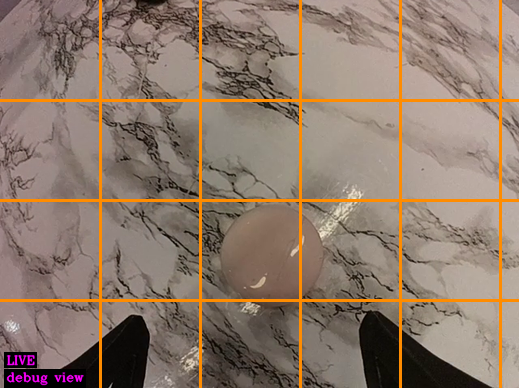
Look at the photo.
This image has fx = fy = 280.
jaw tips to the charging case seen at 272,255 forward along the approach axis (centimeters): 4
